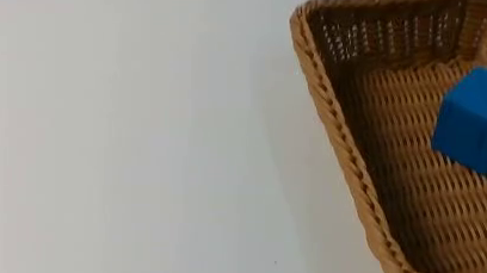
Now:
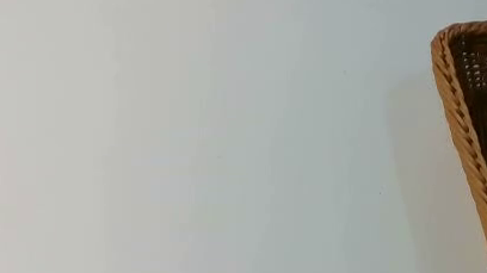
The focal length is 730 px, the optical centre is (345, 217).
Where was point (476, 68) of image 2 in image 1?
[339, 41]
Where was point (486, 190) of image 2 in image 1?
[353, 159]
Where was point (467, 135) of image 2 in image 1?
[331, 107]
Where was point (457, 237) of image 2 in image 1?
[334, 208]
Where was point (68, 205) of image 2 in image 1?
out of view
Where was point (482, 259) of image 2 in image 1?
[360, 226]
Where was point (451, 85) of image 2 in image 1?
[313, 60]
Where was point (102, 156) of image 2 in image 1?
out of view
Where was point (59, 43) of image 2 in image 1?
out of view
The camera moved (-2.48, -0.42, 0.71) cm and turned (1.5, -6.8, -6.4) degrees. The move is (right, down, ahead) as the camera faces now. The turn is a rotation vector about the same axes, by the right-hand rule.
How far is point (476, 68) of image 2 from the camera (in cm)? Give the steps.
In image 1: (339, 41)
Lens distortion: small
With the camera's turn undone = (339, 41) rotated by (-1.5, 6.8, 6.4) degrees = (444, 65)
Shift in x = 444 − 476 = -32 px
Pixels from centre = 444 − 345 = 99 px
Depth = (focal length × move right − pixels from centre × move ahead) / shift = (730 × (-2.48) − 99 × 0.71) / (-32) = (-1810.4 − 70.29) / (-32) = -1880.69 / (-32) = 58.8 cm
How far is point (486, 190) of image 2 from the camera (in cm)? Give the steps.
In image 1: (353, 159)
Lens distortion: small
With the camera's turn undone = (353, 159) rotated by (-1.5, 6.8, 6.4) degrees = (445, 184)
Shift in x = 445 − 486 = -41 px
Pixels from centre = 445 − 345 = 100 px
Depth = (focal length × move right − pixels from centre × move ahead) / shift = (730 × (-2.48) − 100 × 0.71) / (-41) = (-1810.4 − 71) / (-41) = -1881.4 / (-41) = 45.9 cm
